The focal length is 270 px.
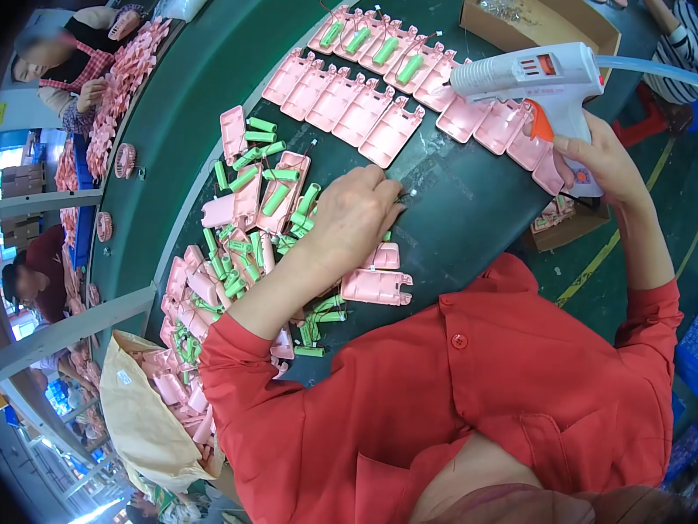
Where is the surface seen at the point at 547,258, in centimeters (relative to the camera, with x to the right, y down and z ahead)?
(86.1, -1.3, 94.2)

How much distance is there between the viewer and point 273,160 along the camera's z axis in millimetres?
361

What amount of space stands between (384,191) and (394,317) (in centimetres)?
18.4

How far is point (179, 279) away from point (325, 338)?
0.319 metres

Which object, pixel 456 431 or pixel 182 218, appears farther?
pixel 182 218

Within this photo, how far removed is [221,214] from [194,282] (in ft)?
0.407

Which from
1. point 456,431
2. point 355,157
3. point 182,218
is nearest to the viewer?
point 456,431

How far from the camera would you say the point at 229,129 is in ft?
1.205

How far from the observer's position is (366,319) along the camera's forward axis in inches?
14.91

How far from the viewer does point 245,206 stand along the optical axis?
0.369m

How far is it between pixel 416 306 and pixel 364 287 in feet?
0.251

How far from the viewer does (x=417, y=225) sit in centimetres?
33.4

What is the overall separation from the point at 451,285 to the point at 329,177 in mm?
217

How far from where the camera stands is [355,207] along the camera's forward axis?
254 mm

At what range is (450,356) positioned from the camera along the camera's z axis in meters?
0.227

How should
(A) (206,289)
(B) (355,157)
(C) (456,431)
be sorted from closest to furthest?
(C) (456,431)
(B) (355,157)
(A) (206,289)

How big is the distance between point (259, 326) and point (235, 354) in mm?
44

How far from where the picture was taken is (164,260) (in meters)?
0.482

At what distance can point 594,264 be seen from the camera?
872mm

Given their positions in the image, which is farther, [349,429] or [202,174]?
[202,174]

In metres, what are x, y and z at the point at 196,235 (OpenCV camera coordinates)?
(-0.284, -0.049, 0.442)

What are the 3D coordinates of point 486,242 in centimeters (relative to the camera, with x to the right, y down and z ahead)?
(17.5, -2.5, 31.2)
